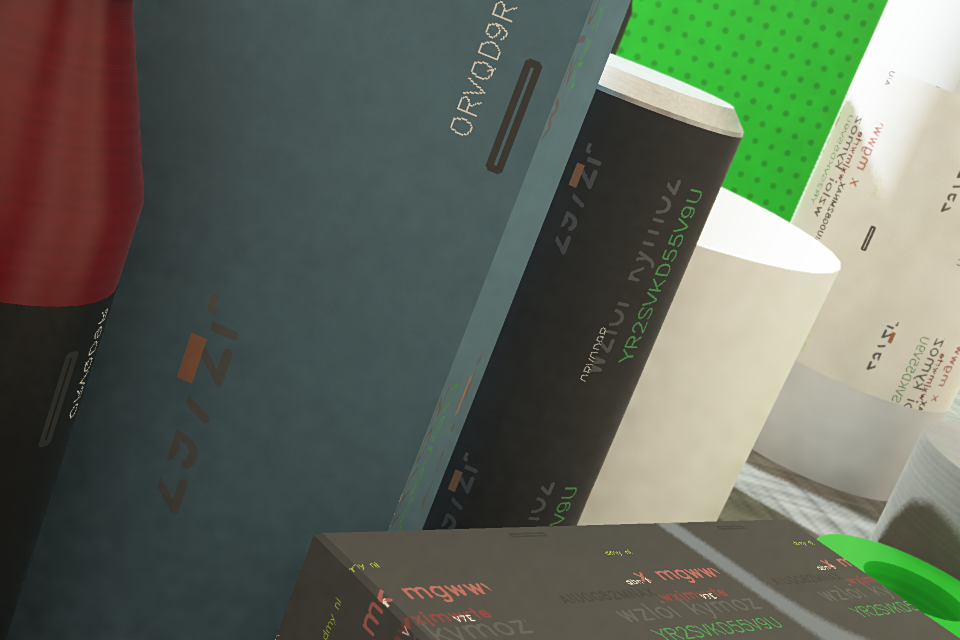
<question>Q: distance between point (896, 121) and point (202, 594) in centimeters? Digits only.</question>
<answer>37.3</answer>
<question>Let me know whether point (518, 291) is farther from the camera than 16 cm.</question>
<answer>yes</answer>
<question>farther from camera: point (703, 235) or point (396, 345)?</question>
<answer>point (703, 235)</answer>
